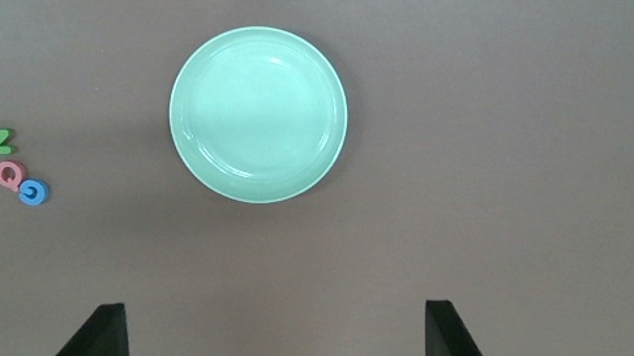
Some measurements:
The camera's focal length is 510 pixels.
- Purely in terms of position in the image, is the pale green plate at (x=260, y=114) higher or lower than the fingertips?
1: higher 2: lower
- 1: higher
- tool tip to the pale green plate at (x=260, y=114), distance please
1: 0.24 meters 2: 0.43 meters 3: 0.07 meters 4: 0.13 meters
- 2: 0.43 meters
